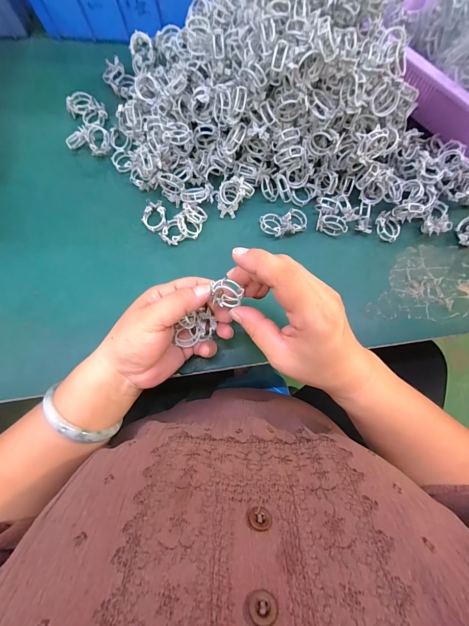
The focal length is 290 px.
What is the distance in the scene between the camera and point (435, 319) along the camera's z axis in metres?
0.31

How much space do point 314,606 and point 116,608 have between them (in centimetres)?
8.9

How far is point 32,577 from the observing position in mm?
140

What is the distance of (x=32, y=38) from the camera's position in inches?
15.25

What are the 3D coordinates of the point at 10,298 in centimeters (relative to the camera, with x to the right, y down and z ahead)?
(-24.8, -1.6, 32.1)

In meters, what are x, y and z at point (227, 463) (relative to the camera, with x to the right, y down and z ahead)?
(-0.005, 0.100, 0.193)

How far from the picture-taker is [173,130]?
0.30 m

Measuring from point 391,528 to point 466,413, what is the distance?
1.13 m

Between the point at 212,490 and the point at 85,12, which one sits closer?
the point at 212,490

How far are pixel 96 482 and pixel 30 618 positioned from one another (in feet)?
0.20

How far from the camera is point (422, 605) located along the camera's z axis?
0.440ft

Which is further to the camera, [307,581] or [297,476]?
[297,476]

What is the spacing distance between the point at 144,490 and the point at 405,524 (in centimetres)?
15.1

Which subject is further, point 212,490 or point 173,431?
point 173,431

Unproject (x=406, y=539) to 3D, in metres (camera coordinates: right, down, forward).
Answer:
(0.092, 0.121, 0.155)

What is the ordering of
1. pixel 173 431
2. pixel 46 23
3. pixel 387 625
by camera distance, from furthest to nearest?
pixel 46 23 → pixel 173 431 → pixel 387 625

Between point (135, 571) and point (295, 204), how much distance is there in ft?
1.11

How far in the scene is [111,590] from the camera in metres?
0.13

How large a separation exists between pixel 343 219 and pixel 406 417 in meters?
0.20

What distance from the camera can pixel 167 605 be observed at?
0.424 ft

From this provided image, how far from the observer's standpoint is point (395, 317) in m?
0.31

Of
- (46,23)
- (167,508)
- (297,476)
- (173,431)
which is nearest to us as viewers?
(167,508)

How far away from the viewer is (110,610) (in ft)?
0.42
